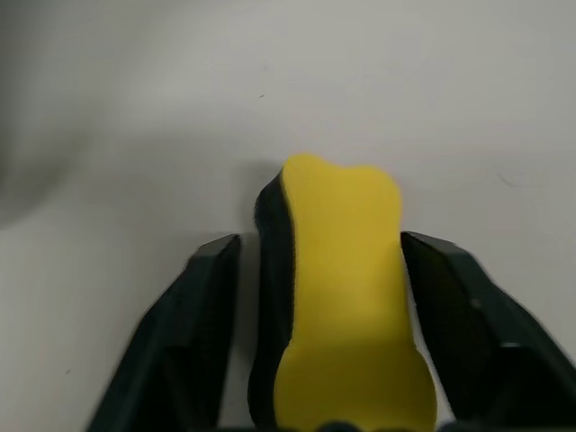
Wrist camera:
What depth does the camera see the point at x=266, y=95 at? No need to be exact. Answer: around 5 inches
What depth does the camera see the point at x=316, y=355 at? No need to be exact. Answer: around 3 inches
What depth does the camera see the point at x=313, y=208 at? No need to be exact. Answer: around 4 inches
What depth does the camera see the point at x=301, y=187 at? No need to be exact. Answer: around 4 inches
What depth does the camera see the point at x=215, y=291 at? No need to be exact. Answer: around 3 inches
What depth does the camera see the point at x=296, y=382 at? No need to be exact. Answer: around 3 inches
